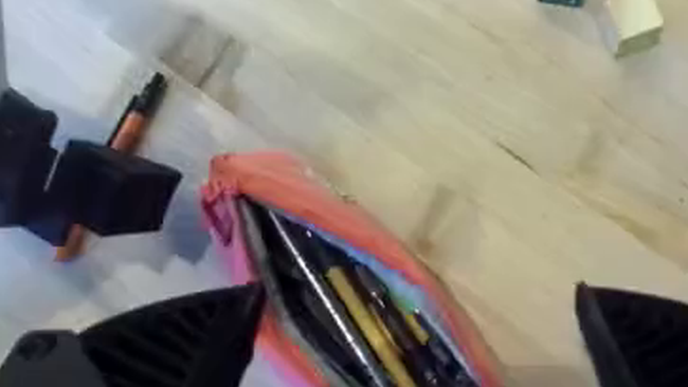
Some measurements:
> What's the distance to the pouch near (x=349, y=332) from the camera position?
40 cm
> Please give distance of the surface at (x=582, y=363) from the surface at (x=321, y=95).
25 cm
> Depth reading at the surface at (x=368, y=257)?
37 cm
> dist the pouch near (x=349, y=332) to the surface at (x=397, y=317)?
3 cm
> Q: distance between the surface at (x=467, y=270) and the surface at (x=597, y=88)?
15 cm
> camera to the surface at (x=139, y=118) distance pls
51 cm
> Which of the two, the surface at (x=582, y=363) or the surface at (x=321, y=95), is further from the camera?
the surface at (x=321, y=95)
